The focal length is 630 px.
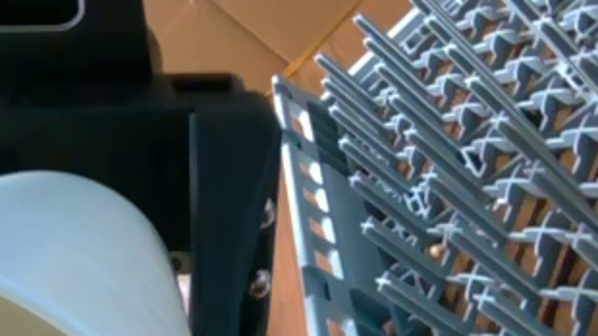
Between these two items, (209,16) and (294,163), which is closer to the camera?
(294,163)

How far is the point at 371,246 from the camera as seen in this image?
1.742 ft

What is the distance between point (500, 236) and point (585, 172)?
66mm

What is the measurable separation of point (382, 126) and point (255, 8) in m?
0.35

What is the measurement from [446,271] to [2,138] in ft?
1.24

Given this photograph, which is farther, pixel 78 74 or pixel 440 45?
pixel 440 45

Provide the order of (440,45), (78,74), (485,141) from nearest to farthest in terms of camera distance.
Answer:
(78,74) → (485,141) → (440,45)

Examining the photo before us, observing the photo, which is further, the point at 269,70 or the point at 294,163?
the point at 269,70

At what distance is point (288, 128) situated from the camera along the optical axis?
601mm

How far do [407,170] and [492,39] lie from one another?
13.3 cm

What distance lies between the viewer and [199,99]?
0.15m

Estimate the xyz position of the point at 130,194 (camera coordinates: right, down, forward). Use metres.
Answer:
(-0.041, 0.006, 0.147)

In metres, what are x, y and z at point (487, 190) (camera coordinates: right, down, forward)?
(0.136, 0.017, 0.480)

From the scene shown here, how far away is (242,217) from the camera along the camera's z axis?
127 mm

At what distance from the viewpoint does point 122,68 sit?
148mm

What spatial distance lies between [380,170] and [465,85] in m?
0.10

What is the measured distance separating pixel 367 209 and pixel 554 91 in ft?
0.60

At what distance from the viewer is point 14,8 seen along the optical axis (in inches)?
5.21

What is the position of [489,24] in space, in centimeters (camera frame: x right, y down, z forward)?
(17.1, -13.0, 60.9)

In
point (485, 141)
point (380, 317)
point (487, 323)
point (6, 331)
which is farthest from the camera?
point (485, 141)

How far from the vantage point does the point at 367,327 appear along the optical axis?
432 mm

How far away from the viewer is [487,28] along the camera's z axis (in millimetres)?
609

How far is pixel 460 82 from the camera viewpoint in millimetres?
577
